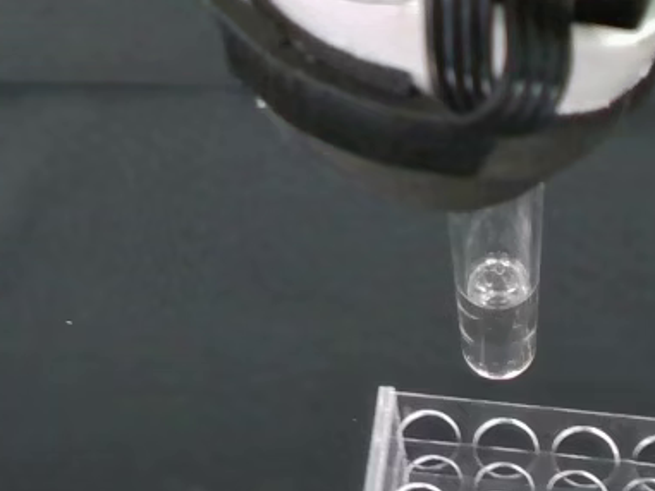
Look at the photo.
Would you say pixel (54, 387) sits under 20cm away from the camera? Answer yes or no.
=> No
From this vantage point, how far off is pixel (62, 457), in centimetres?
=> 41.3cm
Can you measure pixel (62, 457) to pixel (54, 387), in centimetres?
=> 3.2cm
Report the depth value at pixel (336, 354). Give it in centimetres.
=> 42.3cm
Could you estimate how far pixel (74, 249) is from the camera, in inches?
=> 18.5in
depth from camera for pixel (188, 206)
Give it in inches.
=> 18.7in
